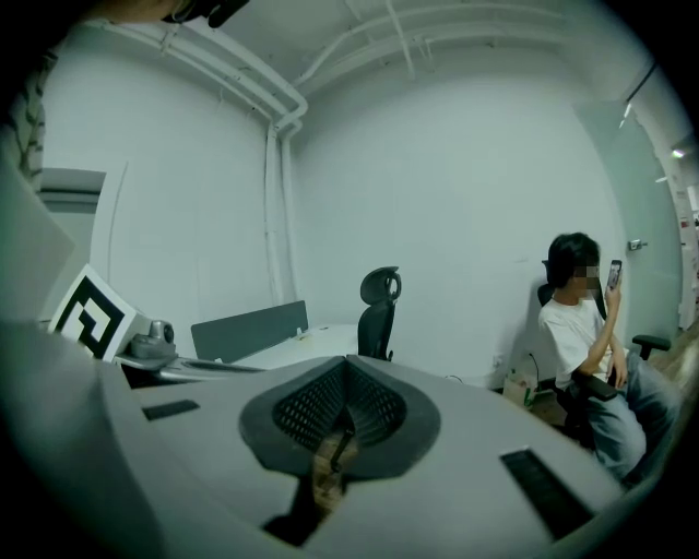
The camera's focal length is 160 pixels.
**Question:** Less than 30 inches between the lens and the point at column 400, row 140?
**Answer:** No

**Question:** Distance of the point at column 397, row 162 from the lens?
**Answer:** About 44.2 inches

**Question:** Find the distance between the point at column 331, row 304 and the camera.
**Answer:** About 56.0 inches

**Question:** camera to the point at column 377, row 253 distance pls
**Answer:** About 48.9 inches

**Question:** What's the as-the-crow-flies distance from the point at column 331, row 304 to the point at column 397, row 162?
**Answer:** About 51.1 inches

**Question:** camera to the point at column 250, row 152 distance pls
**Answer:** About 43.2 inches

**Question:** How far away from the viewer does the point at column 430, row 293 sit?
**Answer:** About 43.2 inches

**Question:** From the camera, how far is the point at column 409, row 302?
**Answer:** About 45.9 inches

